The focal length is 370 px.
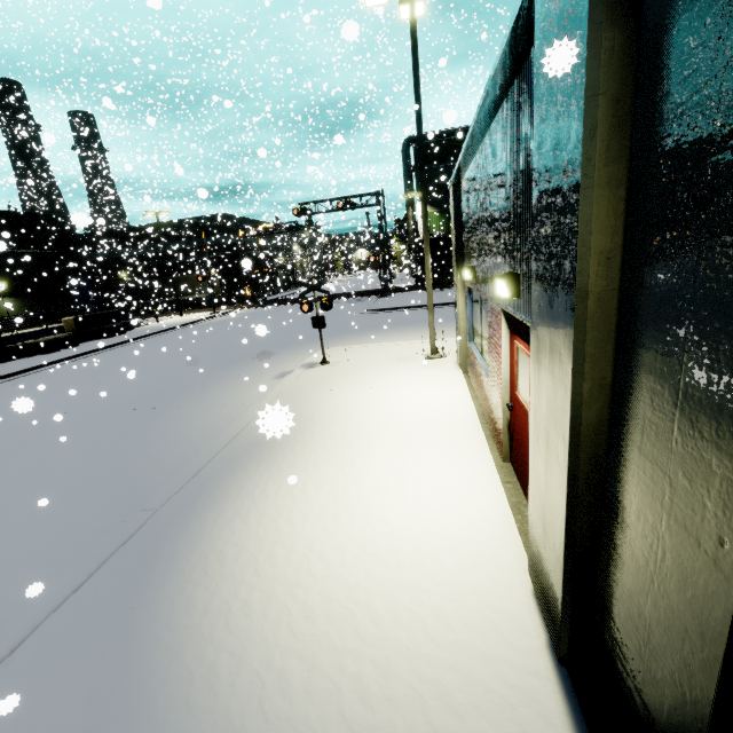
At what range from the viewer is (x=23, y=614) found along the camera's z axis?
3865mm

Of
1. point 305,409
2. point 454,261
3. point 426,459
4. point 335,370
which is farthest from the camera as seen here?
point 335,370

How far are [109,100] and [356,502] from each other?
8578 millimetres

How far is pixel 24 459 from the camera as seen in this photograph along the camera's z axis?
27.6 feet

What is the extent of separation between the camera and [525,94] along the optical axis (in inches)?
138

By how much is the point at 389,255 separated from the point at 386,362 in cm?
2274

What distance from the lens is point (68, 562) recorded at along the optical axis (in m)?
4.99

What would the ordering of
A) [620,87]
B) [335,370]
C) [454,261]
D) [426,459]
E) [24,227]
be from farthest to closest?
[24,227] → [335,370] → [454,261] → [426,459] → [620,87]

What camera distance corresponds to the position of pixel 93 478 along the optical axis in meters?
7.21

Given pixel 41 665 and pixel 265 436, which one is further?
pixel 265 436

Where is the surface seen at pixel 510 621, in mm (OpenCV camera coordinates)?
(1279, 2268, 3262)

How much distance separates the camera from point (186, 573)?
422cm

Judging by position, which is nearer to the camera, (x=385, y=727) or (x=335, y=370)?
(x=385, y=727)

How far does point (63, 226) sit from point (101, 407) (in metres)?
35.3

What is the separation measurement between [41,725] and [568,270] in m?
5.09

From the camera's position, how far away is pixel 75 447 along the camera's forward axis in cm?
879

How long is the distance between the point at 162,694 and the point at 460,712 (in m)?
2.39

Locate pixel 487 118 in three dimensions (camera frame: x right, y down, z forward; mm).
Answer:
(1593, -3269, 4832)

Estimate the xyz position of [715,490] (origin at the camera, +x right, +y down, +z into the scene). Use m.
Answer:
(1.36, 0.49, 1.43)

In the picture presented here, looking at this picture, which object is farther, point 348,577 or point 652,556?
point 348,577

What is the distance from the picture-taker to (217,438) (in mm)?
8203

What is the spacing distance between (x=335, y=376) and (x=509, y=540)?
765 cm

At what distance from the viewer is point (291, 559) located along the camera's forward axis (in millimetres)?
4246
